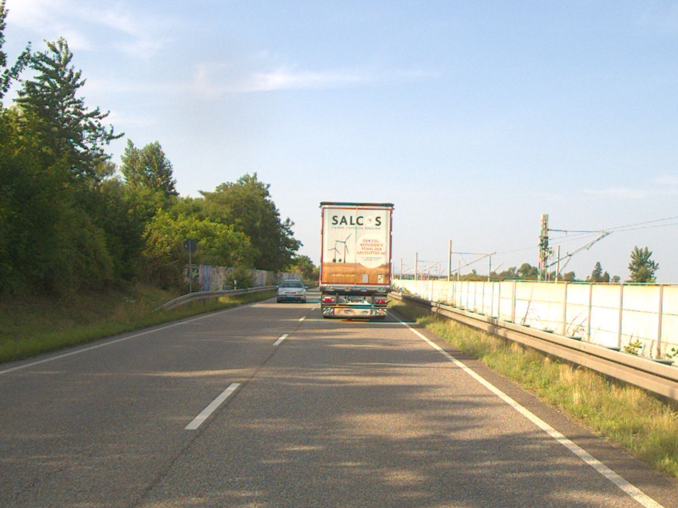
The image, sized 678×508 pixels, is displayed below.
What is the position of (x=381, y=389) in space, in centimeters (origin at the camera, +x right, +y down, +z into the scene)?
(59, 180, 1298)

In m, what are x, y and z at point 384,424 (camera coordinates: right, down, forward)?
(0.49, 1.73, 9.91)

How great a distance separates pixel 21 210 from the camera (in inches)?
1132

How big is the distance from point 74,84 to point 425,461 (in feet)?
114

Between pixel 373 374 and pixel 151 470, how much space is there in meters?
7.86

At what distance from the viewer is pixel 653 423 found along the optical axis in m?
9.45

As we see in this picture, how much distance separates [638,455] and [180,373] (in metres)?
8.52

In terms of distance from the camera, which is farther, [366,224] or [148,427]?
[366,224]

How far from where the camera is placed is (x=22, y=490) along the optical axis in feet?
22.2

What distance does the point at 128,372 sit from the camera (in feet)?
49.3

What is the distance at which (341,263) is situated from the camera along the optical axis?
32.4 m

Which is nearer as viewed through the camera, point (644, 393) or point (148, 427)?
point (148, 427)

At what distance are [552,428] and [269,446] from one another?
3.12m

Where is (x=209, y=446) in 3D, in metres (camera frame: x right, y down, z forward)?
(-1.16, 1.66, 8.47)

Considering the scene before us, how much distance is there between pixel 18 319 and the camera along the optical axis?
1021 inches

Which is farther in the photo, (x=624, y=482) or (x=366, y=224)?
(x=366, y=224)

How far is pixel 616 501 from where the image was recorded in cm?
658

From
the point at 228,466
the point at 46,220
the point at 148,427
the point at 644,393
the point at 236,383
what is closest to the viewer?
the point at 228,466

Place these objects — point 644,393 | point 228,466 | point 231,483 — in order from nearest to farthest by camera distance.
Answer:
point 231,483 → point 228,466 → point 644,393

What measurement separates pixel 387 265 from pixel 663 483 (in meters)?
25.3

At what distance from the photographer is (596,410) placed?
1025 centimetres

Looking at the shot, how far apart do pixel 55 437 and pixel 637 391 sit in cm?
635

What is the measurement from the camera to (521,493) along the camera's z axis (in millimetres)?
6762
